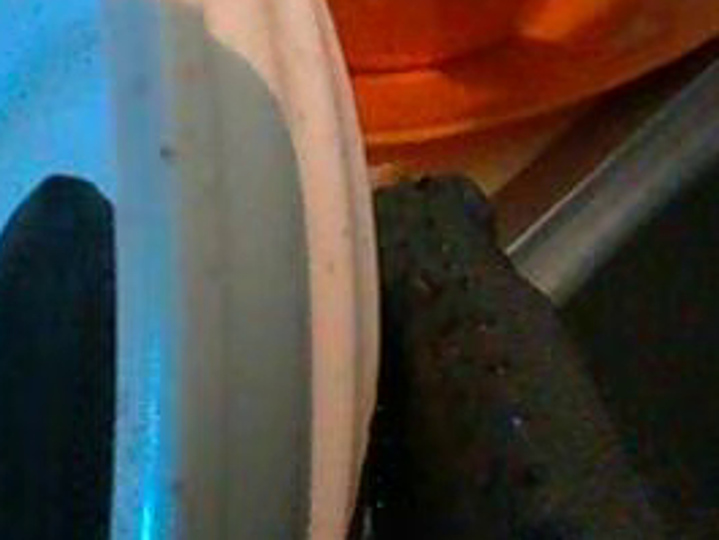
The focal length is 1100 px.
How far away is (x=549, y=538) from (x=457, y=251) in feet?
0.080

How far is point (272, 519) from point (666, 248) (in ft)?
0.831

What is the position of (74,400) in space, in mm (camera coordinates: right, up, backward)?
(-18, -8, -68)

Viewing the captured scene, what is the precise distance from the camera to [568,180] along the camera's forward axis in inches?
11.89

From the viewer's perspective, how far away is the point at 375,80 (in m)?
0.335

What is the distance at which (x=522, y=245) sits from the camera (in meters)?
0.287

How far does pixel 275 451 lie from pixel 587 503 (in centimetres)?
1.8

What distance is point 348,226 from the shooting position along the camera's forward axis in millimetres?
69

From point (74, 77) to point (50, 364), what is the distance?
0.077m

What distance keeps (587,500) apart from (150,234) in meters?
0.029

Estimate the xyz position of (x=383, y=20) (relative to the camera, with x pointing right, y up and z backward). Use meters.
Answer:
(0.006, 0.070, -0.304)

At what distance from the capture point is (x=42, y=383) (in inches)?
2.66

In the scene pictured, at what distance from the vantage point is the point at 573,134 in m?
0.315

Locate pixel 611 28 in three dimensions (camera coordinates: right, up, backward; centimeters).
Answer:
(7.2, 7.1, -32.8)

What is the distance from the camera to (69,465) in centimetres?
6.5

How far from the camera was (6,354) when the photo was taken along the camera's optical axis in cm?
6.8

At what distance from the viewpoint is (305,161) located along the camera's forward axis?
6.5 cm
